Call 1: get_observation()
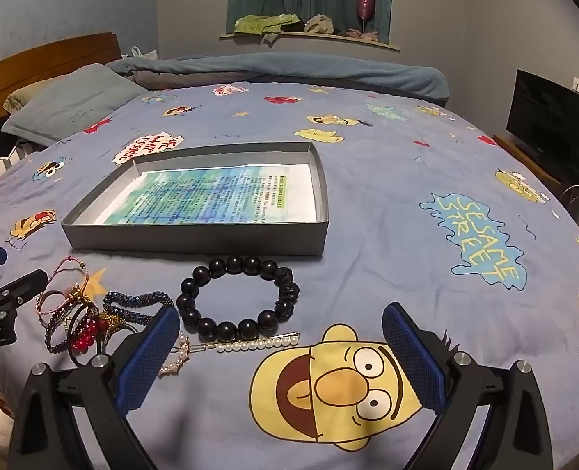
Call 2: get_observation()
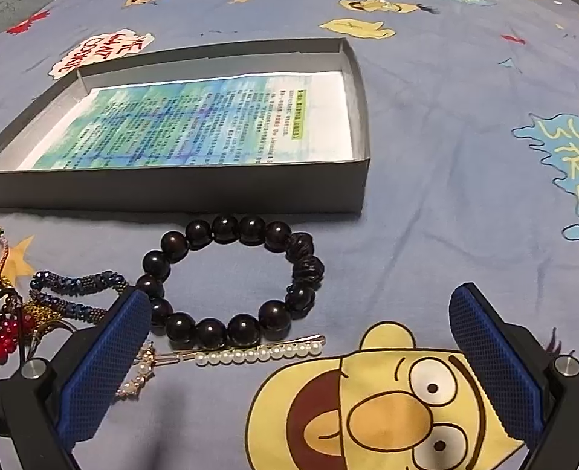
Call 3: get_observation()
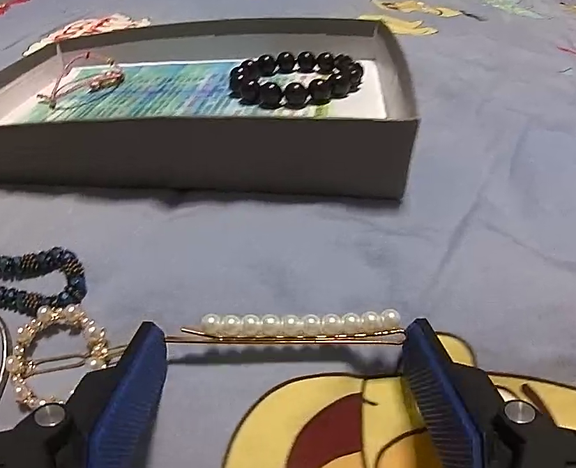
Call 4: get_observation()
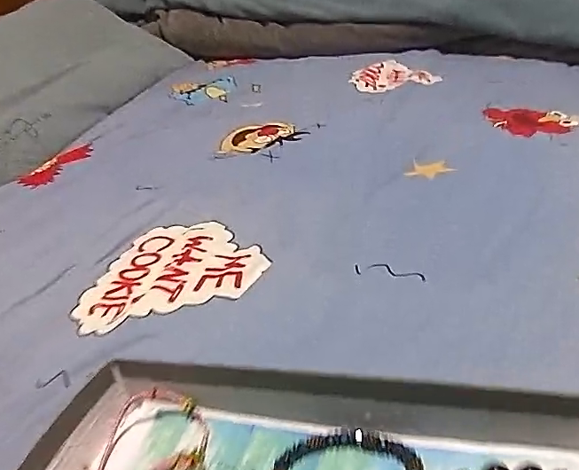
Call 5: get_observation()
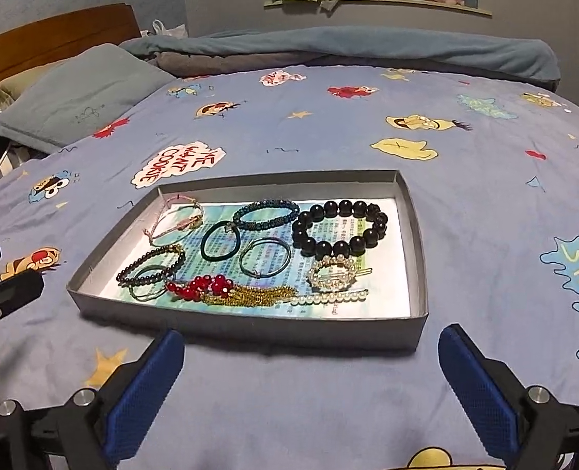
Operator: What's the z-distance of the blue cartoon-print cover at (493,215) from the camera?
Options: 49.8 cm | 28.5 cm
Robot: 28.5 cm
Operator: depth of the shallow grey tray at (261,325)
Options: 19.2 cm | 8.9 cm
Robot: 19.2 cm
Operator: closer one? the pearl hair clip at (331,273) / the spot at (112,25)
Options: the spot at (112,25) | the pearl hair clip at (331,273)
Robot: the pearl hair clip at (331,273)
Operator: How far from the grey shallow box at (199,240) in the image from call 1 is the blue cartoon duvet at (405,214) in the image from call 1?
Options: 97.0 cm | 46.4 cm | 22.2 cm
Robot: 22.2 cm
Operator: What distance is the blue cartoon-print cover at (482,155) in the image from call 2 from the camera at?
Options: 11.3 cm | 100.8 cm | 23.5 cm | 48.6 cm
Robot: 23.5 cm
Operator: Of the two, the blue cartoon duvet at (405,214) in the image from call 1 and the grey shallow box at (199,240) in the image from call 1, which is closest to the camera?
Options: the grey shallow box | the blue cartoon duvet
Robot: the grey shallow box
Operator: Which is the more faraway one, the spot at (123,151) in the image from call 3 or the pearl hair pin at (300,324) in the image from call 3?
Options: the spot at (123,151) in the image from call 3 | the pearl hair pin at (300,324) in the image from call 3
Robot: the spot at (123,151) in the image from call 3
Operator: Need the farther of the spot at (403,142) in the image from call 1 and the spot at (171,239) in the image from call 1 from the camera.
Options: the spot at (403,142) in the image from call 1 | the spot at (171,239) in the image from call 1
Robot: the spot at (403,142) in the image from call 1
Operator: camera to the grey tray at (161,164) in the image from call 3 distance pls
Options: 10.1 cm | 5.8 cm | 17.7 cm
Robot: 17.7 cm
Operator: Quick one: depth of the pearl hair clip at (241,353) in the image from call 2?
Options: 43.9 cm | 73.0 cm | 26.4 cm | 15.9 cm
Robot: 15.9 cm
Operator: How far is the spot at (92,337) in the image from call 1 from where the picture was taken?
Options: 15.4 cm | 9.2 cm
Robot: 15.4 cm
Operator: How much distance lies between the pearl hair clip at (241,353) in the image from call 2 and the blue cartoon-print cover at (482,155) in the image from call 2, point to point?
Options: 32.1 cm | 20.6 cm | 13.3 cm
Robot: 20.6 cm
